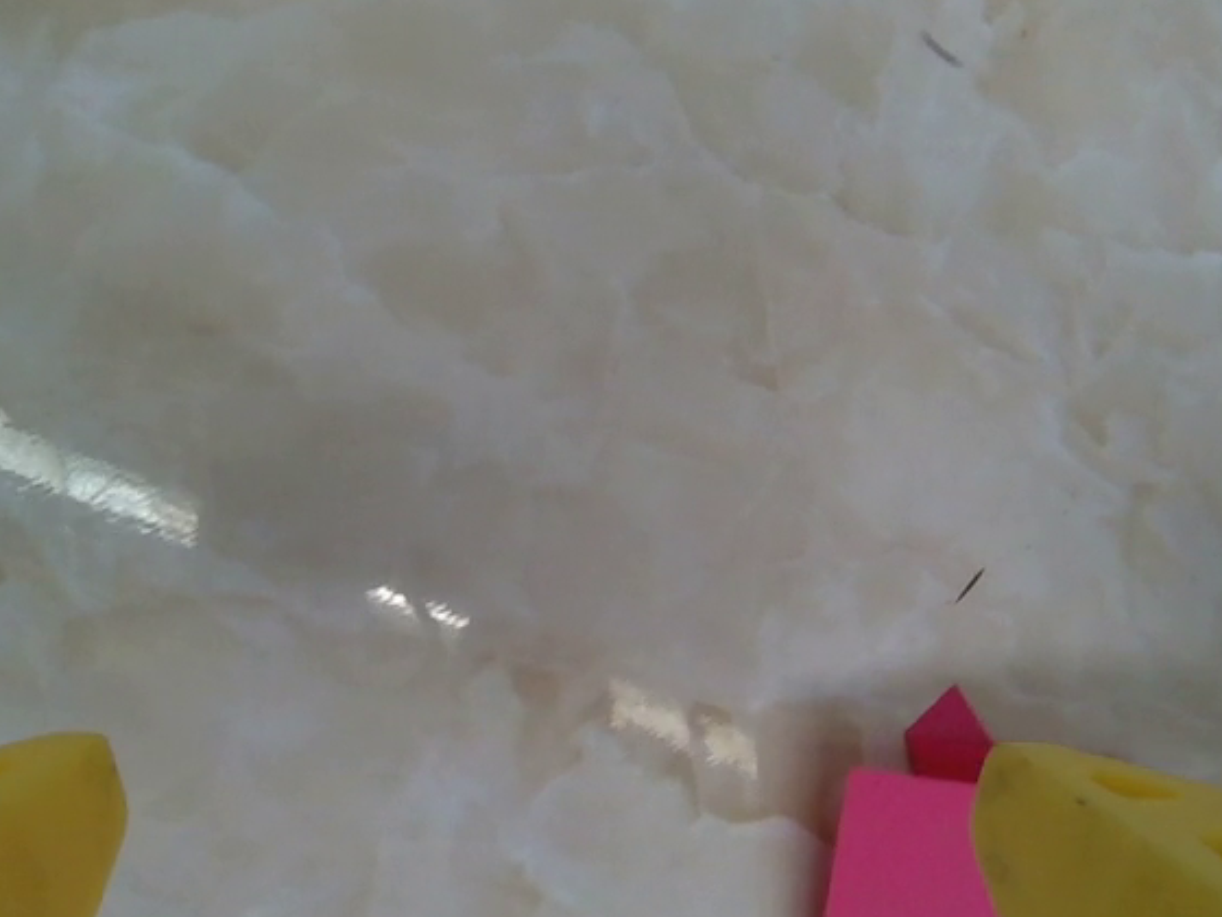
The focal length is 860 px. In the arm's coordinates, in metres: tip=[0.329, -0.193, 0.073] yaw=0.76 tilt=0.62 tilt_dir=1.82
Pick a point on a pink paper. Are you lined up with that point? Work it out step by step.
Pink paper: at (911, 880)
Spot straight below the gripper: (431, 684)
Error right in the image ≈ 0.086 m
Error up in the image ≈ -0.037 m
Image right, in the arm's axes = (cos(yaw), sin(yaw)) = (cos(0.76), sin(0.76)) = (0.725, 0.689)
Image up, in the arm's axes = (-sin(yaw), cos(yaw)) = (-0.689, 0.725)
Move = error right × image right + error up × image up = 0.086 × (0.725, 0.689) + (-0.037) × (-0.689, 0.725) = (0.088, 0.032) m
Target = tip + move = (0.329, -0.193) + (0.088, 0.032) = (0.417, -0.161) m
Length of the move = √(0.088² + 0.032²) = 0.094 m
Lined up (within 0.02 m)? 0.094 ≥ 0.02, so no
